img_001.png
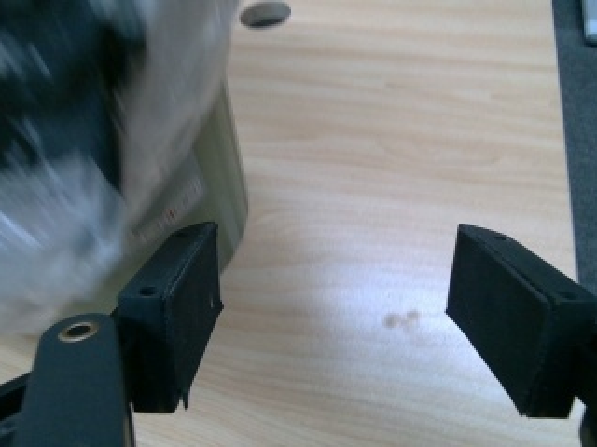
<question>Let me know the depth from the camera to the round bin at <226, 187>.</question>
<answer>About 19.8 cm.</answer>
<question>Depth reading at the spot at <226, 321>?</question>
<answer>About 21.7 cm.</answer>
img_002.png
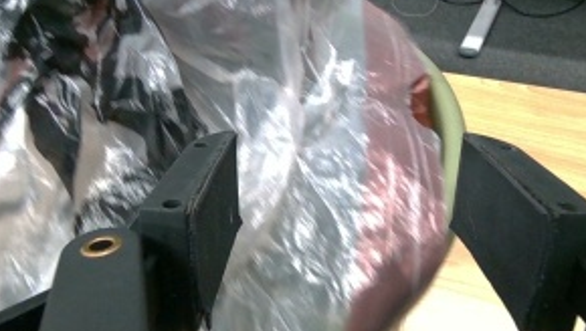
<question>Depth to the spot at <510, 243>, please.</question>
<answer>About 8.0 cm.</answer>
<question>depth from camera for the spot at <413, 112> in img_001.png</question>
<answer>About 28.6 cm.</answer>
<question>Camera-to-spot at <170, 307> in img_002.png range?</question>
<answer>About 7.6 cm.</answer>
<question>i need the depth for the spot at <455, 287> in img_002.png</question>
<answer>About 32.3 cm.</answer>
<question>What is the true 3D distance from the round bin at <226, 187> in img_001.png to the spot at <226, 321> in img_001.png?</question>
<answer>About 7.3 cm.</answer>
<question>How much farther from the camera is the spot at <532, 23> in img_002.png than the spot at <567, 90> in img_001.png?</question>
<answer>43.4 cm.</answer>
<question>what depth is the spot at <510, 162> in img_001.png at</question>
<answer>About 25.3 cm.</answer>
